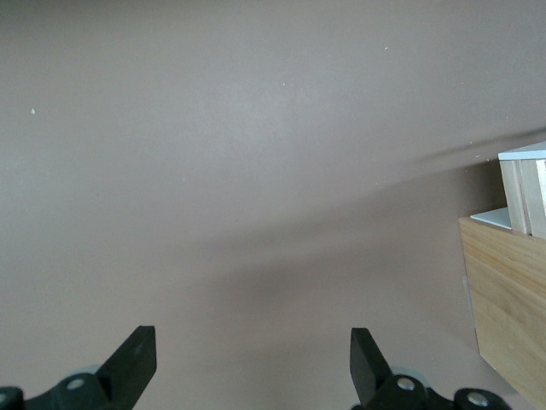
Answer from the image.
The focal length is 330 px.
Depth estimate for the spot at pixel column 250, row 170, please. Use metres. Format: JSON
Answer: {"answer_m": 0.533}
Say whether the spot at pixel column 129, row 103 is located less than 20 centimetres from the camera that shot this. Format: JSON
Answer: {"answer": false}
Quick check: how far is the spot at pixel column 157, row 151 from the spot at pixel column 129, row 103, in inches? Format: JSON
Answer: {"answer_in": 3.3}
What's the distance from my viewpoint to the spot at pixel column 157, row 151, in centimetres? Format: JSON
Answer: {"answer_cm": 52.9}
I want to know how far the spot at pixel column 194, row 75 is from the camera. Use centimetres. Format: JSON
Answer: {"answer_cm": 51.0}
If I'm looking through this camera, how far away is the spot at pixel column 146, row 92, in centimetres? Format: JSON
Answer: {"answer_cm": 51.4}
